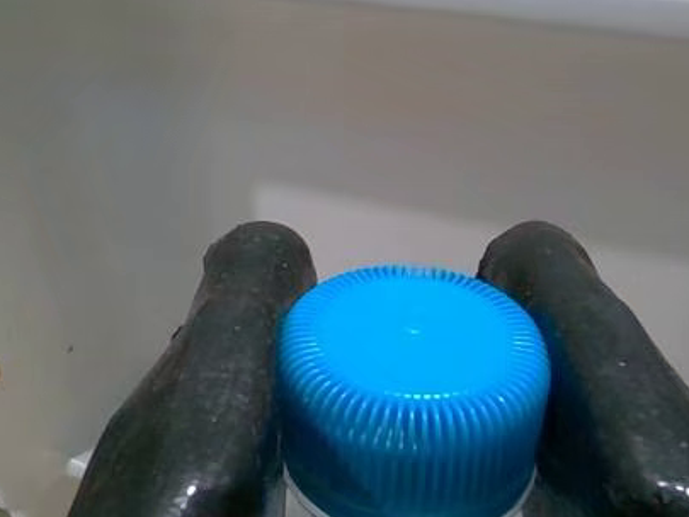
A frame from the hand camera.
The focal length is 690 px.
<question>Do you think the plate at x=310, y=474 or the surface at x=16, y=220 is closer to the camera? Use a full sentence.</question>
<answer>I can't find the plate in this picture.</answer>
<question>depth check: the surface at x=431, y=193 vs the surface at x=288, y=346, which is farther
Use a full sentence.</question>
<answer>Of the surface at x=431, y=193 and the surface at x=288, y=346, the more distant from the viewpoint is the surface at x=431, y=193.</answer>
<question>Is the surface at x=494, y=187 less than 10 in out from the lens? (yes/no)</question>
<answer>yes</answer>
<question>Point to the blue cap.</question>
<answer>x=410, y=380</answer>
